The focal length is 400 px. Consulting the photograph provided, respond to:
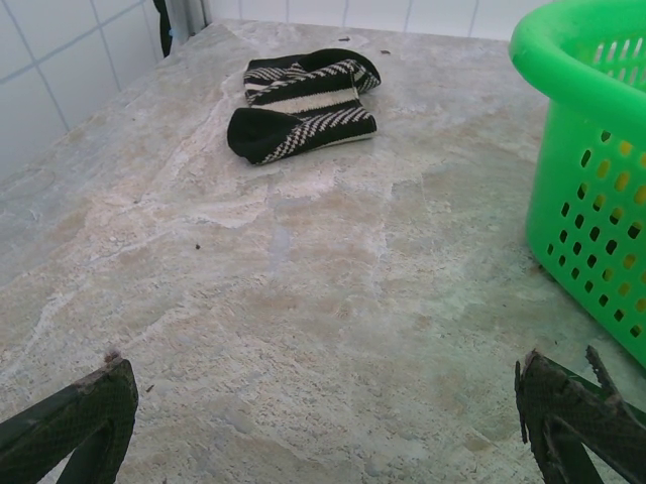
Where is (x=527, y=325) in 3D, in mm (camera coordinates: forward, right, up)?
(167, 88, -35)

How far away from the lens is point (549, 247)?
0.18m

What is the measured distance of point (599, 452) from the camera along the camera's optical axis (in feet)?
0.23

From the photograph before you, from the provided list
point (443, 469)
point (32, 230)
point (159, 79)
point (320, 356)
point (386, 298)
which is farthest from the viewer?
point (159, 79)

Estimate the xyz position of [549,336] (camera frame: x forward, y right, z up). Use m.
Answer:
(0.163, 0.095, -0.038)

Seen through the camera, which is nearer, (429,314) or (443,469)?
(443,469)

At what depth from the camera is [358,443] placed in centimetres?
13.3

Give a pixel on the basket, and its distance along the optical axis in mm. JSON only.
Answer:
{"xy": [596, 151], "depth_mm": 136}

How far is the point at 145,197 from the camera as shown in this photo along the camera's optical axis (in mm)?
226

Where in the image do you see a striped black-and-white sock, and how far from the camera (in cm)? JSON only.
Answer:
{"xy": [303, 106], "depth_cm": 27.0}

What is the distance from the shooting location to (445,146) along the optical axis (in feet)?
0.88

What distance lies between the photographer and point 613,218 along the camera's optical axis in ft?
0.46

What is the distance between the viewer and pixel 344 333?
16.4 cm

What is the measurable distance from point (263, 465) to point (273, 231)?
0.365ft

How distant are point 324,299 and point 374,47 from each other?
1.055 ft

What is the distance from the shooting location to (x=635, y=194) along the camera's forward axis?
12.8 centimetres

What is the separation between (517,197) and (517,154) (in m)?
0.05

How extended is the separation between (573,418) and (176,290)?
6.07 inches

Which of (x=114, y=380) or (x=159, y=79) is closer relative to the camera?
(x=114, y=380)
